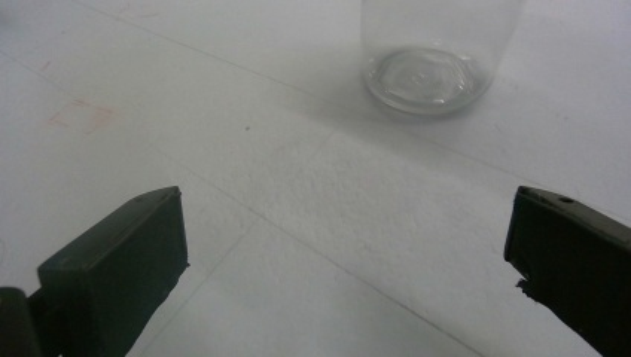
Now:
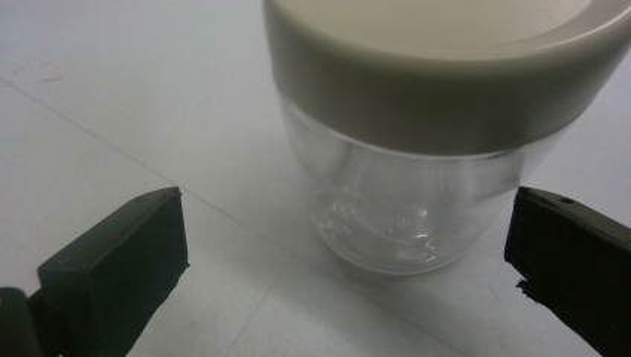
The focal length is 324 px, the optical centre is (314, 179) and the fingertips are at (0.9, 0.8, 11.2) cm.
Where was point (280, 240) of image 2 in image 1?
[339, 99]
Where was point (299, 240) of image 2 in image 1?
[353, 95]
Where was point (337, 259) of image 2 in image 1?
[382, 107]
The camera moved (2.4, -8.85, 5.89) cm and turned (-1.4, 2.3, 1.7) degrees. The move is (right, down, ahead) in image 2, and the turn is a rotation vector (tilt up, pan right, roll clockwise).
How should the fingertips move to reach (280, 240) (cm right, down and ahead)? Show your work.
Match in image 1: (339, 99)
Lens distortion: small
With the camera's turn undone = (339, 99) rotated by (1.4, -2.3, -1.7) degrees = (324, 90)
Shift in y = 90 − 240 = -150 px
Pixels from centre = 90 − 179 = -89 px
Depth = (focal length × move down − pixels from centre × move ahead) / shift = (324 × (-8.85) − (-89) × 5.89) / (-150) = (-2867.4 − (-524.21)) / (-150) = -2343.19 / (-150) = 15.6 cm
Right of the camera = (x − centre x) × depth / focal length = (280 − 314) × 15.6 / 324 = -1.6 cm
Down from the camera = (y − centre y) × depth / focal length = (240 − 179) × 15.6 / 324 = 2.9 cm
From the fingertips = (right, down, depth) − fingertips = (-1.6, 2.9, 15.6) − (0.9, 0.8, 11.2) = (-2.5, 2.1, 4.4) cm
Between the fingers? no
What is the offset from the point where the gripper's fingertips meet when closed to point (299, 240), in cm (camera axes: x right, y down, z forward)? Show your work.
Match in image 1: (353, 95)
Lens distortion: small
With the camera's turn undone = (353, 95) rotated by (1.4, -2.3, -1.7) degrees = (337, 86)
Shift in y = 86 − 240 = -154 px
Pixels from centre = 86 − 179 = -93 px
Depth = (focal length × move down − pixels from centre × move ahead) / shift = (324 × (-8.85) − (-93) × 5.89) / (-154) = (-2867.4 − (-547.77)) / (-154) = -2319.63 / (-154) = 15.1 cm
Right of the camera = (x − centre x) × depth / focal length = (299 − 314) × 15.1 / 324 = -0.7 cm
Down from the camera = (y − centre y) × depth / focal length = (240 − 179) × 15.1 / 324 = 2.8 cm
From the fingertips = (right, down, depth) − fingertips = (-0.7, 2.8, 15.1) − (0.9, 0.8, 11.2) = (-1.6, 2.0, 3.9) cm
Between the fingers? no
